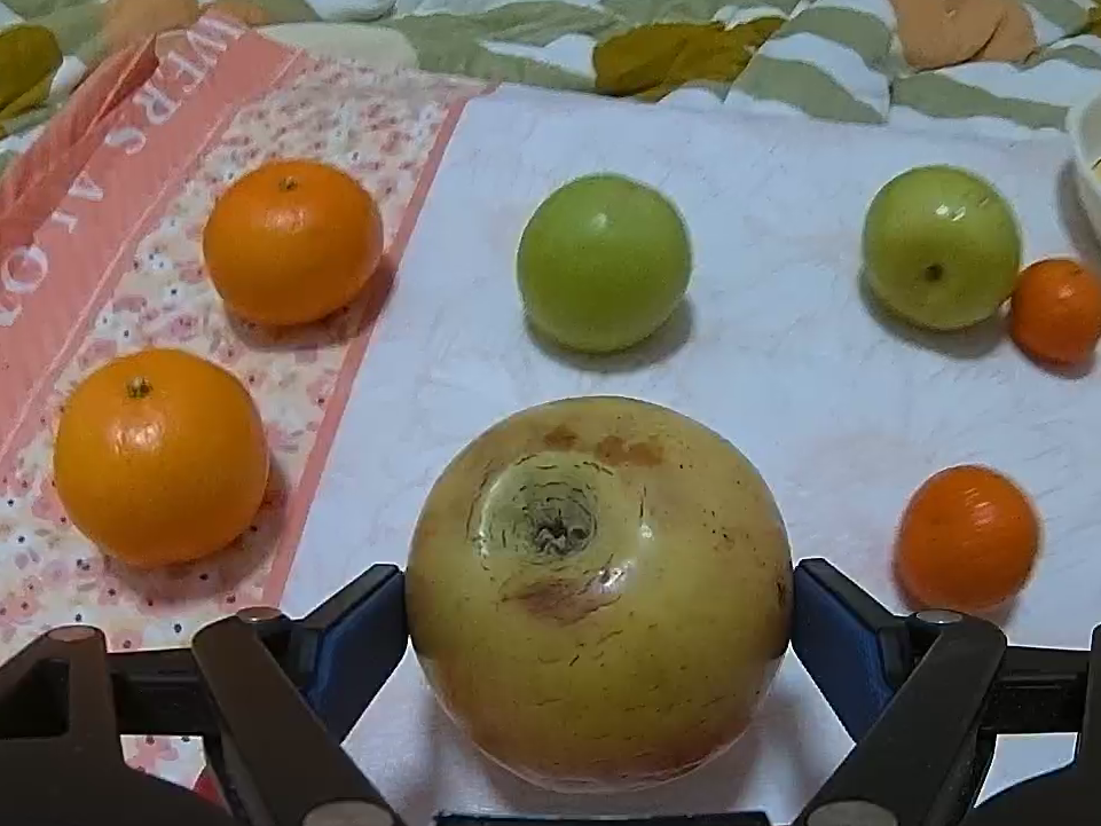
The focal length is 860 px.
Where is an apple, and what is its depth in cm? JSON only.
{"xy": [597, 585], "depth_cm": 12.0}
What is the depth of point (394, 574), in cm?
13.9
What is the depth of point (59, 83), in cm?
75.0
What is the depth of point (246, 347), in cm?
26.3
